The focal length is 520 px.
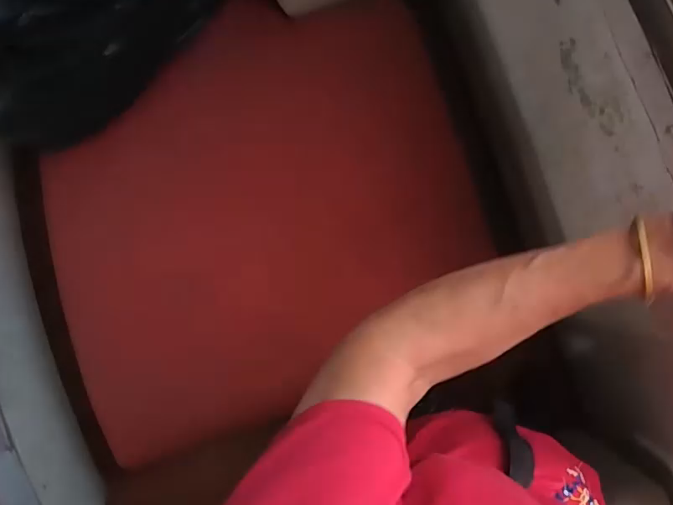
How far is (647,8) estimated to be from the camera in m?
0.363

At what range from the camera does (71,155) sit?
0.966 metres

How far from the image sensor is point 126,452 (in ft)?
3.149

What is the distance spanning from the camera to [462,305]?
0.998 ft

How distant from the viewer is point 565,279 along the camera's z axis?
0.969 feet

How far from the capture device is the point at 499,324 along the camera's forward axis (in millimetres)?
304

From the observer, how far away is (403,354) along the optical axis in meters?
0.296
